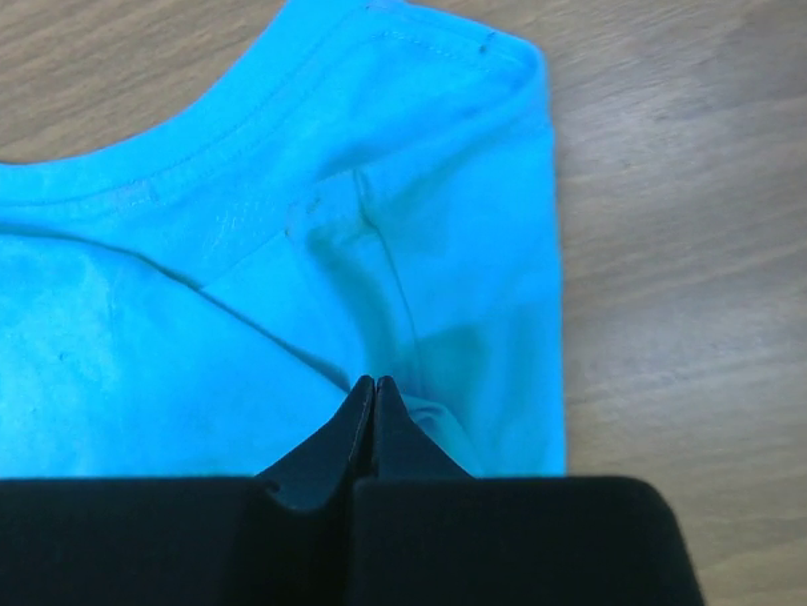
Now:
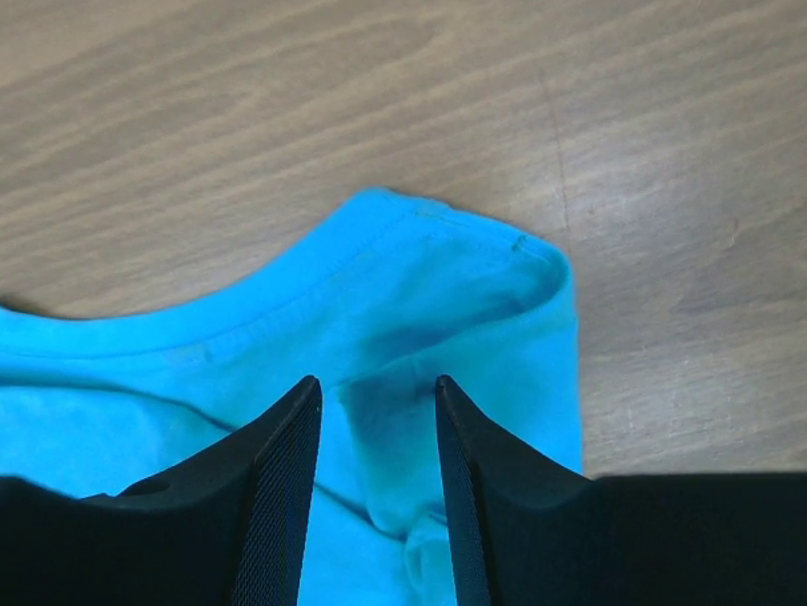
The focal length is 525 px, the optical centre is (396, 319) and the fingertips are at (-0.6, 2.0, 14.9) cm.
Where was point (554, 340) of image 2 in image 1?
[524, 148]
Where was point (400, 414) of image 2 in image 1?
[351, 247]
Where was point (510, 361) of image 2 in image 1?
[471, 173]
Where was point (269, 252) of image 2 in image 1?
[208, 73]
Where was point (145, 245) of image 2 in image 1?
[77, 74]
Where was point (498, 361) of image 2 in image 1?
[457, 174]
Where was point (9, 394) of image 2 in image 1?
out of view
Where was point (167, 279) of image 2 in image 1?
[102, 112]
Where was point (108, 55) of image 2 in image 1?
out of view
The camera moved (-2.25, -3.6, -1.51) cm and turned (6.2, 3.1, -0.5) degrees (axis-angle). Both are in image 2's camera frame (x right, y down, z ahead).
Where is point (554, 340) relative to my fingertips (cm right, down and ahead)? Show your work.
Same point in image 1: (524, 148)
Lens distortion: small
Without the rotation = (524, 148) rotated by (-6.2, -3.1, 0.5) degrees = (492, 211)
Parallax in y = 211 - 340 = -129 px
Pixels from centre = 211 - 319 = -108 px
Depth = (focal length * move down - pixels from centre * move ahead) / parallax = (525 * (-3.6) - (-108) * (-1.51)) / (-129) = (-1890 - 163.08) / (-129) = -2053.08 / (-129) = 15.9 cm
Right of the camera = (x - centre x) * depth / focal length = (554 - 396) * 15.9 / 525 = 4.8 cm
Down from the camera = (y - centre y) * depth / focal length = (340 - 319) * 15.9 / 525 = 0.6 cm
Offset = (right, down, depth) - fingertips = (4.8, 0.6, 15.9) - (-0.6, 2.0, 14.9) = (5.4, -1.4, 1.0) cm
If I closed now, would that point be between the fingertips? no
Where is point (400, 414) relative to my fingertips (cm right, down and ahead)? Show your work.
Same point in image 1: (351, 247)
Lens distortion: small
Without the rotation = (351, 247) rotated by (-6.2, -3.1, 0.5) degrees = (323, 303)
Parallax in y = 303 - 414 = -111 px
Pixels from centre = 303 - 319 = -16 px
Depth = (focal length * move down - pixels from centre * move ahead) / parallax = (525 * (-3.6) - (-16) * (-1.51)) / (-111) = (-1890 - 24.16) / (-111) = -1914.16 / (-111) = 17.2 cm
Right of the camera = (x - centre x) * depth / focal length = (400 - 396) * 17.2 / 525 = 0.1 cm
Down from the camera = (y - centre y) * depth / focal length = (414 - 319) * 17.2 / 525 = 3.1 cm
Offset = (right, down, depth) - fingertips = (0.1, 3.1, 17.2) - (-0.6, 2.0, 14.9) = (0.7, 1.1, 2.3) cm
If I closed now, would that point be between the fingertips? no
